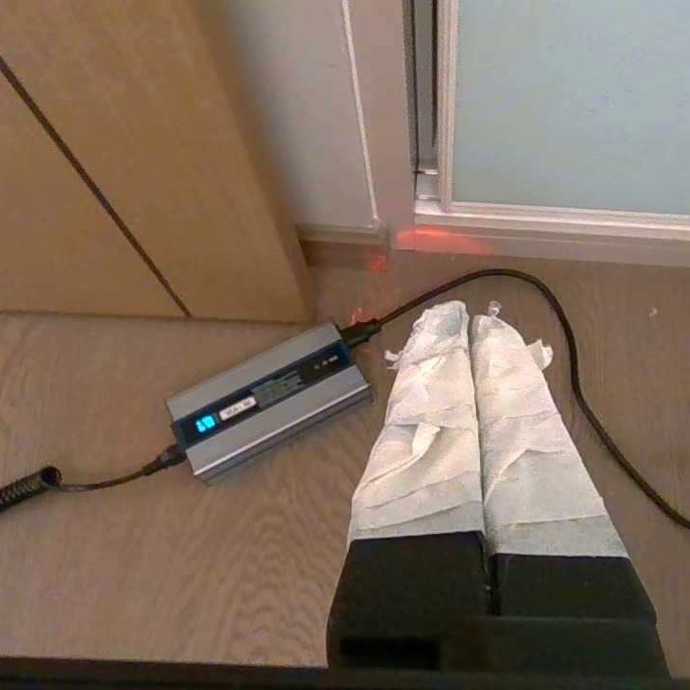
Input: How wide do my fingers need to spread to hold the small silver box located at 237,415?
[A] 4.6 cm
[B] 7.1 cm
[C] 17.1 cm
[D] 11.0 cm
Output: [D]
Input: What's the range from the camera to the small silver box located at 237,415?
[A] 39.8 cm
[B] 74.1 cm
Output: [B]
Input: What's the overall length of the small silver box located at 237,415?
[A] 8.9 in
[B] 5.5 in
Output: [A]
